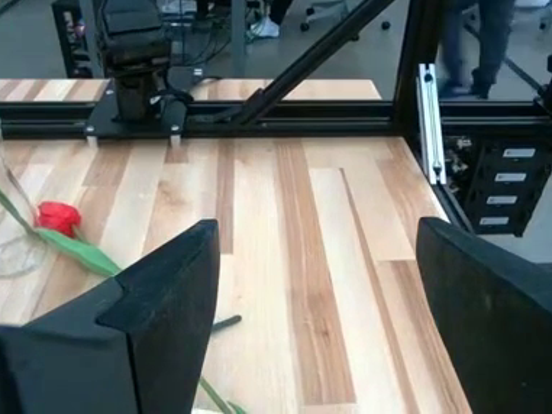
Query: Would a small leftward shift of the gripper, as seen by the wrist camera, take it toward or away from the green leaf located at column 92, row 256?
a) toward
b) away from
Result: a
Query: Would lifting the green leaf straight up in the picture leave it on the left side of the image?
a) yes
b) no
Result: a
